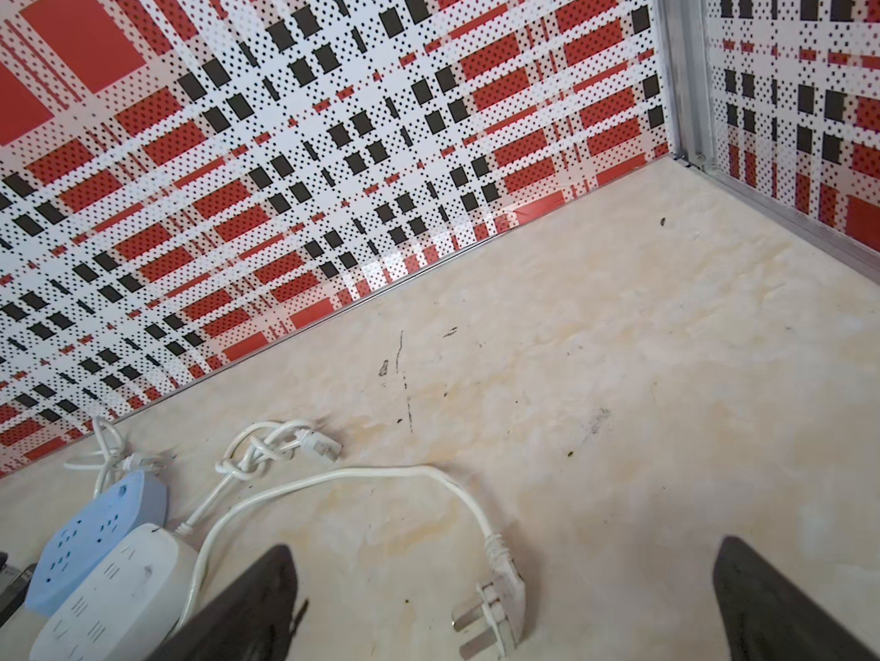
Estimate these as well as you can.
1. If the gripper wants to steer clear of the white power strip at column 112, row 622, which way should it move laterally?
right
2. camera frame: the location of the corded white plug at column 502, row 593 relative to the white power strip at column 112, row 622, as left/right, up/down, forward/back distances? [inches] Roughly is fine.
10 in right, then 3 in up, then 3 in back
